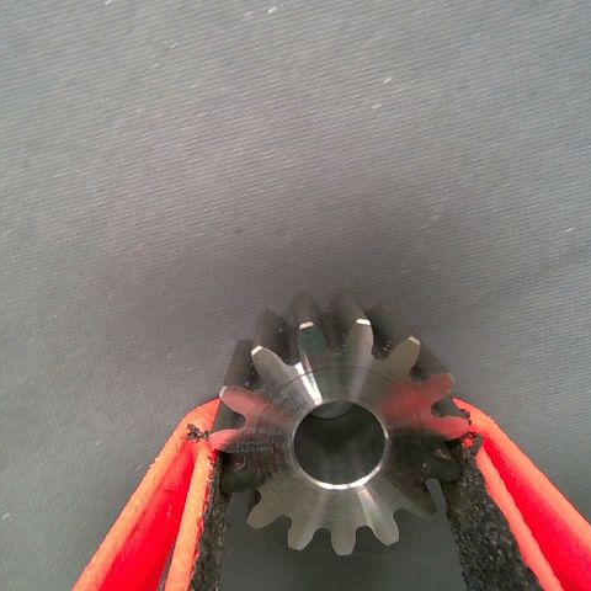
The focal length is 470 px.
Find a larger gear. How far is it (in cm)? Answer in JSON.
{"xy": [341, 397], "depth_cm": 7.5}
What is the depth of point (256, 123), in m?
0.090
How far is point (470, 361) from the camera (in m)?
0.100
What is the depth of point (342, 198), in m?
0.092
